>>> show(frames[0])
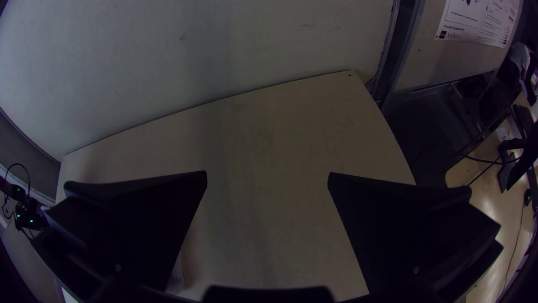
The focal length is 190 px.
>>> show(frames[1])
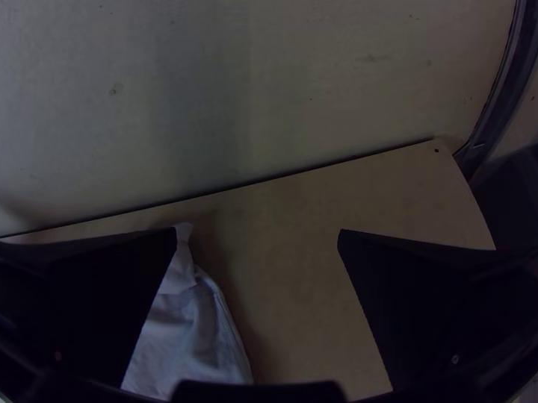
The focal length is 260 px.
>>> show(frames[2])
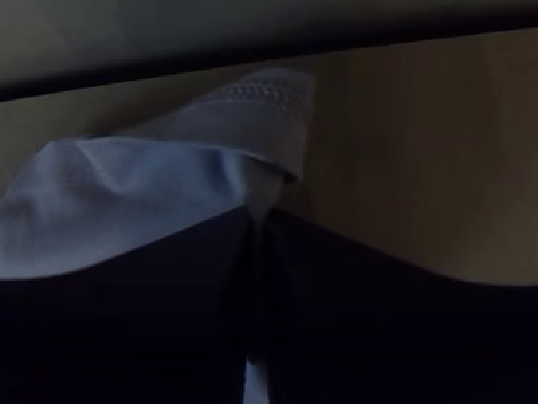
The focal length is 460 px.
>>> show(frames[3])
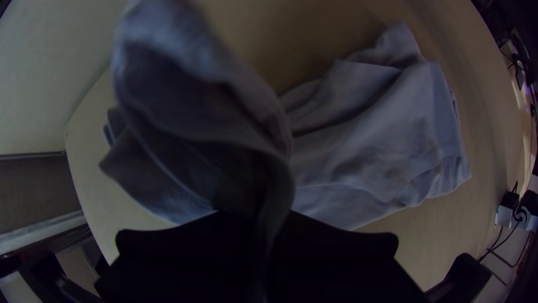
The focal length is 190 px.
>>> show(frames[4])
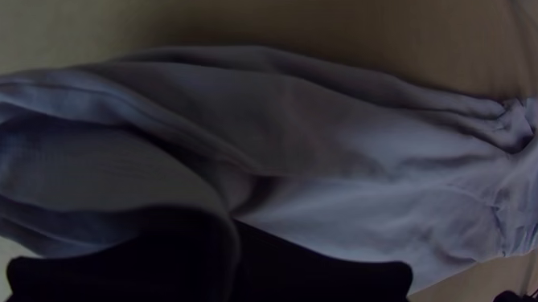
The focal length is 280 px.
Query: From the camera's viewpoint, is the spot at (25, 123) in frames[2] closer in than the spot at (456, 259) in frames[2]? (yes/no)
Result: No.
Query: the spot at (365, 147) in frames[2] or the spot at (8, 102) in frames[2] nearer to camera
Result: spot at (365, 147) in frames[2]
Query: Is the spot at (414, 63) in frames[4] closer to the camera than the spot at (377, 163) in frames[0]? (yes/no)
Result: Yes.
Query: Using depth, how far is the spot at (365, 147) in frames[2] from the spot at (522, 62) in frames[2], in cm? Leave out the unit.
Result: 6.7
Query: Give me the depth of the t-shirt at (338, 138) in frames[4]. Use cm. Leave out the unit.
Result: 17.5
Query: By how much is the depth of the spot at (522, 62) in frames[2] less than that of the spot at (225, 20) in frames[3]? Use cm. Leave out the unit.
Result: 11.1
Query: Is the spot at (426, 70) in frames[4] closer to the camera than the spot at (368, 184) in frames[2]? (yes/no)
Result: No.
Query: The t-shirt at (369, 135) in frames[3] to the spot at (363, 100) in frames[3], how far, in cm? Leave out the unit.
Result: 3.9
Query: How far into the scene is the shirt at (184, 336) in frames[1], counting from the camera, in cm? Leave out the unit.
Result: 24.9
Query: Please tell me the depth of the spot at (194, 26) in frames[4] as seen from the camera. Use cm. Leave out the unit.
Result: 16.0
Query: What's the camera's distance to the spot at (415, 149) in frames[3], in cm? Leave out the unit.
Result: 18.1
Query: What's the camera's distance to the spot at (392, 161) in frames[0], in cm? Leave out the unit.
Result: 32.1
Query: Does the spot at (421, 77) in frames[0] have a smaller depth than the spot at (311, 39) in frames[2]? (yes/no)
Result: No.
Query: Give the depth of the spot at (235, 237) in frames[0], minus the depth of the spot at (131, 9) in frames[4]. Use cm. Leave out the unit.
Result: 15.0
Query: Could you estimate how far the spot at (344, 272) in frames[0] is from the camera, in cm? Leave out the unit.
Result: 23.5
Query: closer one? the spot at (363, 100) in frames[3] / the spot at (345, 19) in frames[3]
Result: spot at (363, 100) in frames[3]
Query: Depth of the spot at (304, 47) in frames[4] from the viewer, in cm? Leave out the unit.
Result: 18.2
